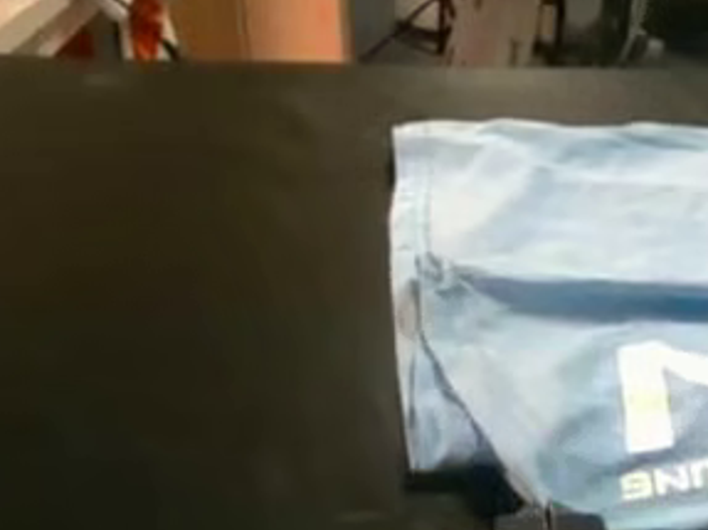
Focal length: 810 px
Relative to the camera, the spot at pixel (151, 97) sits at a depth of 53.9 centimeters.
Relative to the camera, the spot at pixel (516, 341) sits at a depth of 28.7 centimeters.
Relative to the camera, the spot at pixel (689, 173) sits at a depth of 42.3 centimeters.
Relative to the camera, the spot at pixel (40, 104) sits at a depth of 52.9 centimeters.
Relative to the camera, the spot at pixel (339, 363) sits at a depth of 29.7 centimeters.
Relative to the camera, the spot at pixel (65, 380) sits at a depth of 29.5 centimeters.
